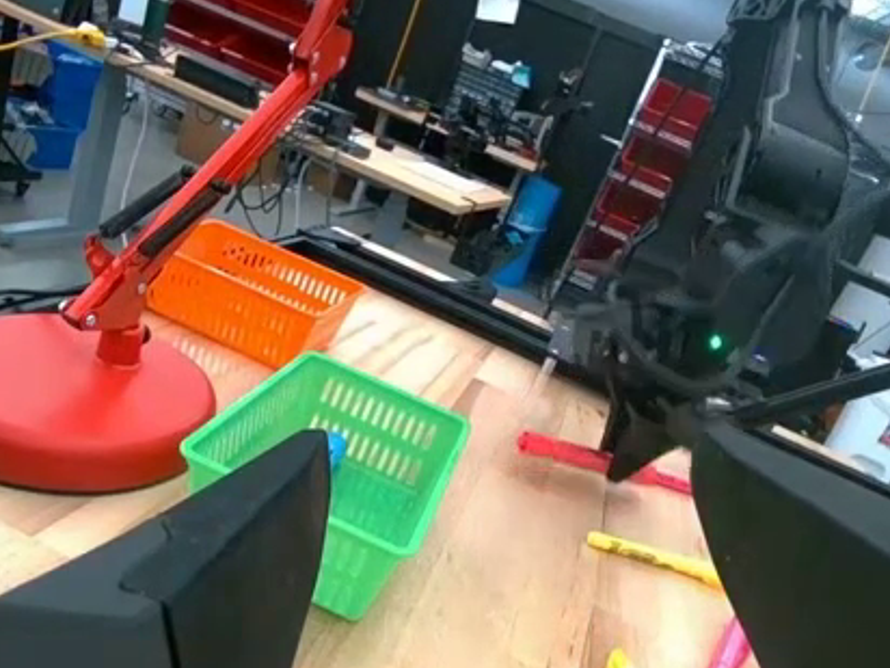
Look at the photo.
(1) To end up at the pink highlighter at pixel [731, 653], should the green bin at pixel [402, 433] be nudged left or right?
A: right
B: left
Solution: A
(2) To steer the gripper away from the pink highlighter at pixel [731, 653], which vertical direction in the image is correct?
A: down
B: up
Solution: B
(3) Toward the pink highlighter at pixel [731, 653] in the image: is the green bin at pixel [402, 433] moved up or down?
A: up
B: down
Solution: B
